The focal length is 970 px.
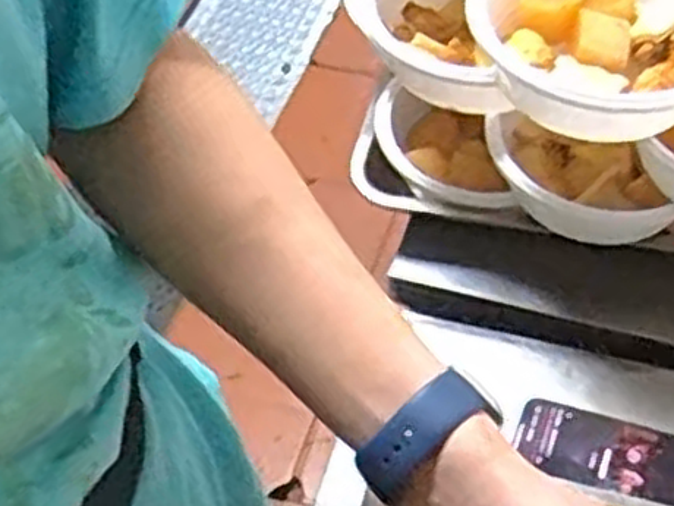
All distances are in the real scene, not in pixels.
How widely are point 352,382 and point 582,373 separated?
1.122ft

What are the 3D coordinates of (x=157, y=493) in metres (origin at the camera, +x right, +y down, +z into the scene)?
(-0.074, 0.103, 0.439)

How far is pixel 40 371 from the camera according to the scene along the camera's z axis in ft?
1.05

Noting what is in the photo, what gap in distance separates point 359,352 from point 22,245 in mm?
135

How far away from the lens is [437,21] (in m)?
0.72

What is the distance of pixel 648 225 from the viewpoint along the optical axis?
25.00 inches

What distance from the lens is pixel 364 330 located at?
15.59 inches

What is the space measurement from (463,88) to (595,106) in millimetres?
142

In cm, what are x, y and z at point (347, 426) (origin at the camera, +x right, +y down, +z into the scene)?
(0.6, 7.0, 40.5)

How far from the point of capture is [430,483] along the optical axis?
38.1 centimetres

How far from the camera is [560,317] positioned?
2.401ft

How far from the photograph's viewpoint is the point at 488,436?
380 mm

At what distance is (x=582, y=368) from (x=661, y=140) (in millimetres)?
191

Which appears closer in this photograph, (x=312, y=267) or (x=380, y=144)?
(x=312, y=267)

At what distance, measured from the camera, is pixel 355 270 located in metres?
0.41

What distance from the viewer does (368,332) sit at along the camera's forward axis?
0.40 meters

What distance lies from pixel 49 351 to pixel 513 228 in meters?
0.46

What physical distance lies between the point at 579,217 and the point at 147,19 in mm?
344

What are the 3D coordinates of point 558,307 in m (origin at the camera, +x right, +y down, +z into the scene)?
(0.173, 0.042, 0.735)
